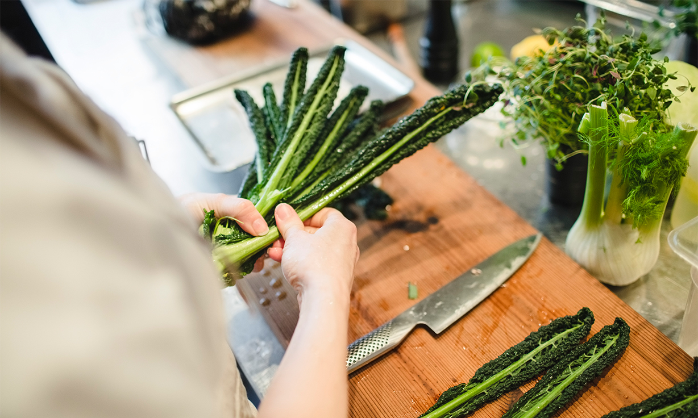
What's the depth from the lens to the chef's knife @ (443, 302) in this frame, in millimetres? 568 millimetres.
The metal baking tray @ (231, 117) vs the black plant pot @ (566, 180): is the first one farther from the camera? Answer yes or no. Yes.
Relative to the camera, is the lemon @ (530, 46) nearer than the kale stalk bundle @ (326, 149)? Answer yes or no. No.
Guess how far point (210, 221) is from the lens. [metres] 0.545 metres.
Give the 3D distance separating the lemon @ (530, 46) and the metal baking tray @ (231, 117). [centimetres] 46.3 centimetres.
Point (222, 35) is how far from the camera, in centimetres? 103.4 centimetres.
